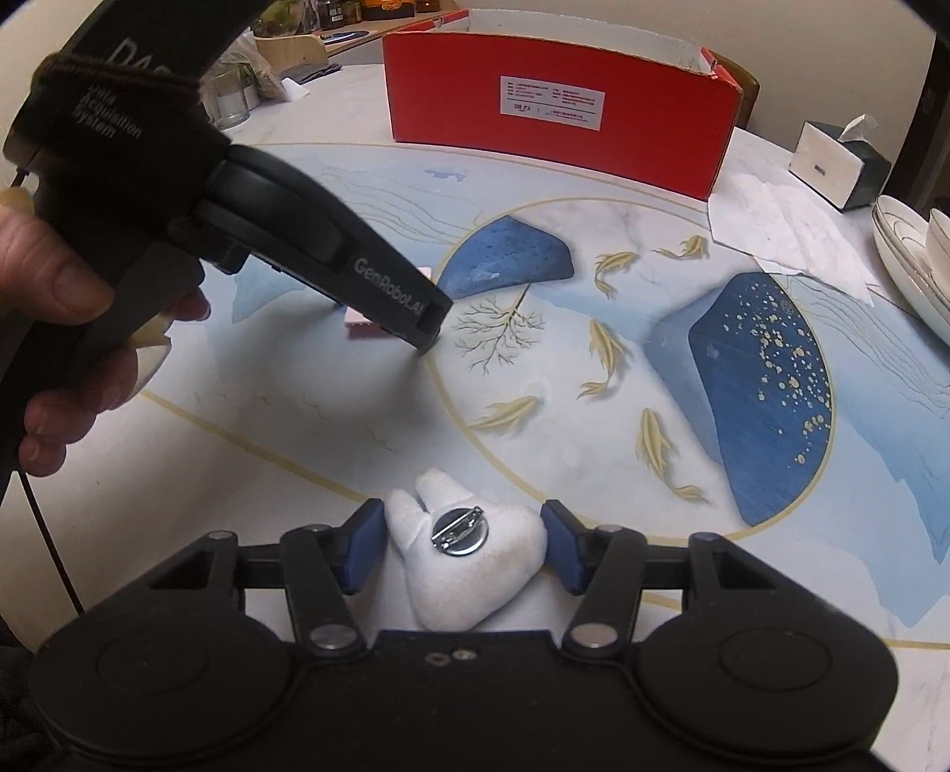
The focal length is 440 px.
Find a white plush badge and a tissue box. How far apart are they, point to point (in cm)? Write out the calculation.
White plush badge: at (453, 591), depth ≈ 12.1 cm
Tissue box: at (618, 100), depth ≈ 25.6 cm
Offset in the image plane ≈ 30.2 cm
Depth offset = 25.6 - 12.1 = 13.5 cm
Total distance = √(offset in the image plane² + depth offset²) = √(30.2² + 13.5²) = 33.1 cm
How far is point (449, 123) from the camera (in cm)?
32.2
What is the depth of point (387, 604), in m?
0.151
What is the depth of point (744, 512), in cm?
16.6
